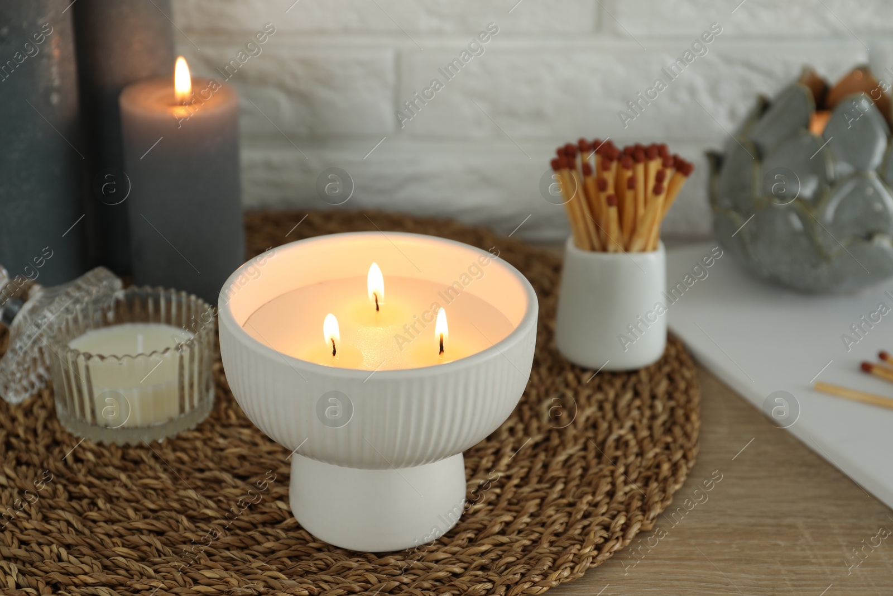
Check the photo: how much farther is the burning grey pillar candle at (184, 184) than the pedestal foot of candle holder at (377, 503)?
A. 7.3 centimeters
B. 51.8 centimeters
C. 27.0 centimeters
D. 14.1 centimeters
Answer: D
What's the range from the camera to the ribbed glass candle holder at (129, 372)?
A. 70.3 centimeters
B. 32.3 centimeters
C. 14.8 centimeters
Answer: A
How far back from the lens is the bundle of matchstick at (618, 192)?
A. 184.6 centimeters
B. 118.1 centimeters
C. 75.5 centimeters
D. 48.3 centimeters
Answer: C
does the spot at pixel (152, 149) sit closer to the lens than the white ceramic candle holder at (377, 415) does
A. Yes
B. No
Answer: B
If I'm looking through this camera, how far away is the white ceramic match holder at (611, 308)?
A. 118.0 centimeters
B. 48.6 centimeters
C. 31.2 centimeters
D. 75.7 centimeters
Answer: D
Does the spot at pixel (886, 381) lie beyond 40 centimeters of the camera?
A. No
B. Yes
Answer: B
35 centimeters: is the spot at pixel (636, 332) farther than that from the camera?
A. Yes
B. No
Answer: A
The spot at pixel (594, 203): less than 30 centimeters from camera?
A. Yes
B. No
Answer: B
